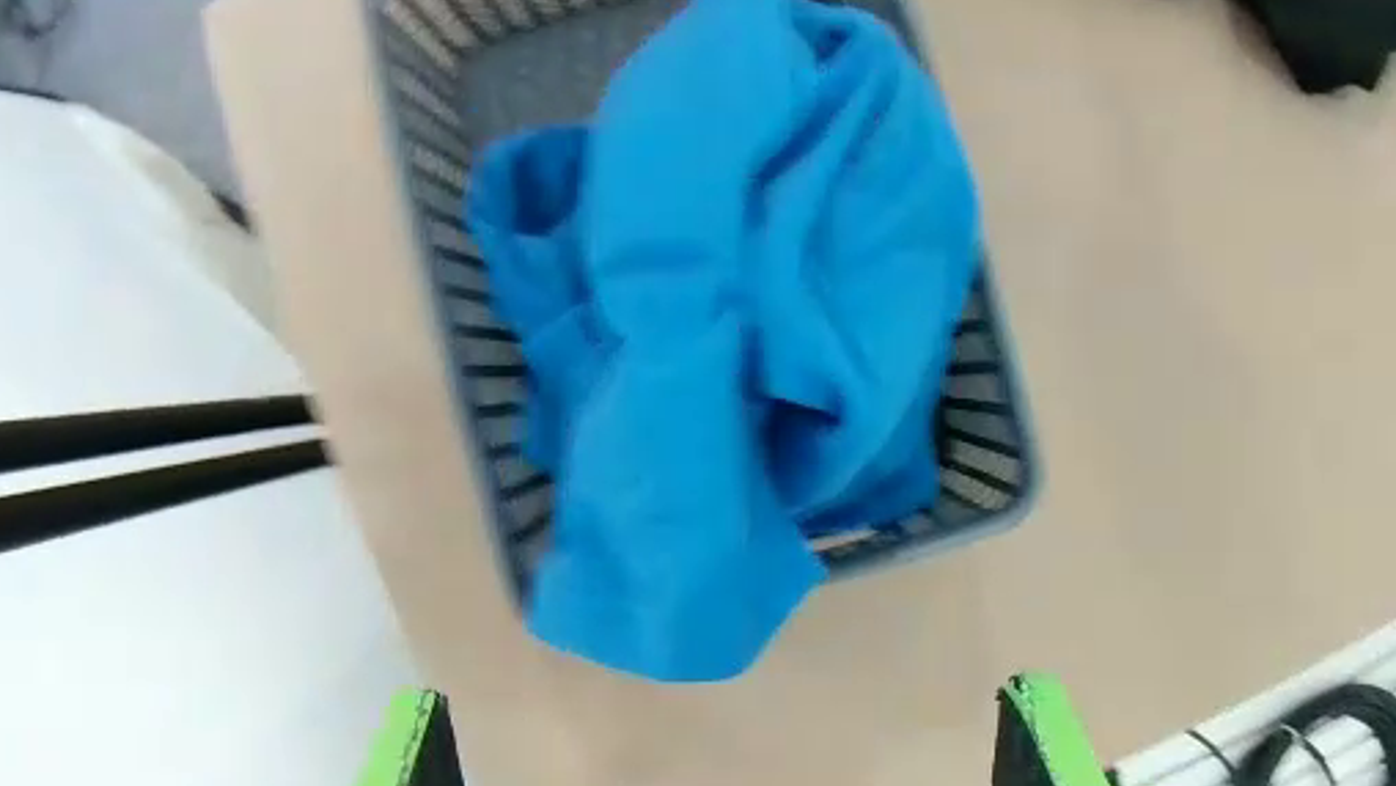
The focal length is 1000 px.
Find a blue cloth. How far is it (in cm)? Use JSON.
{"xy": [735, 262], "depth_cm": 29.1}
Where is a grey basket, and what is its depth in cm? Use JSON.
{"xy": [507, 15], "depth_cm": 46.0}
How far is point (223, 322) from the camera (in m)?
1.217
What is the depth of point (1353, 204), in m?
0.519
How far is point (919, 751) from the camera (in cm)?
52.8
